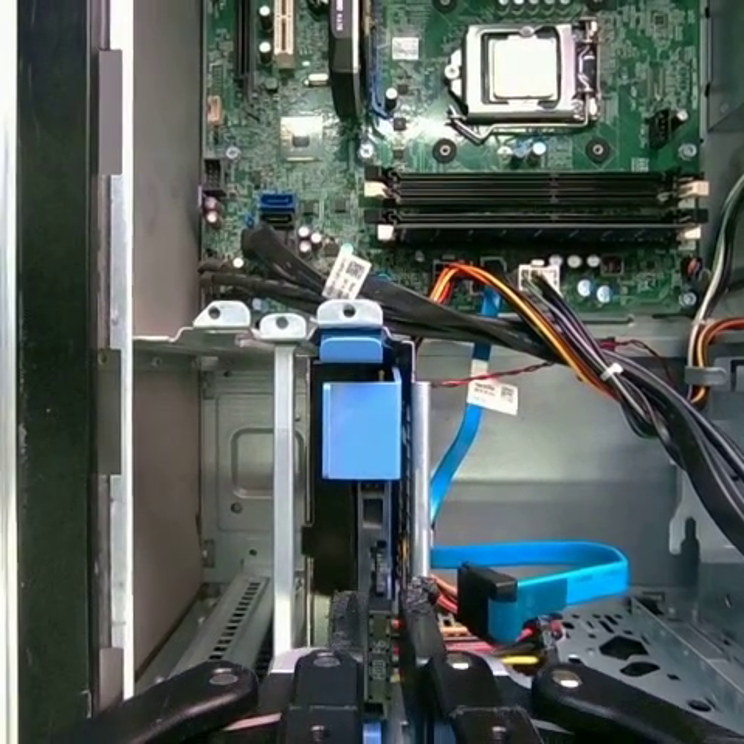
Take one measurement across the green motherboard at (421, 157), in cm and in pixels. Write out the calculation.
Actual span ≈ 24.0 cm
Opposite edges: (206, 157), (698, 157)
Span in pixels = 698 - 206 = 492 px
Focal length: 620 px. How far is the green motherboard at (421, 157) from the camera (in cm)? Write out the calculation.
Depth = focal length × actual span / span in pixels = 620 × 24.0 / 492 = 30.2 cm
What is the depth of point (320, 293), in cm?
24.2
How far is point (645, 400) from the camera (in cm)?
24.1
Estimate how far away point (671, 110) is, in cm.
29.2
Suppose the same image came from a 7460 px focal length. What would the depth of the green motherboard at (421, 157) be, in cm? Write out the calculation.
Depth = focal length × actual span / span in pixels = 7460 × 24.0 / 492 = 363.9 cm
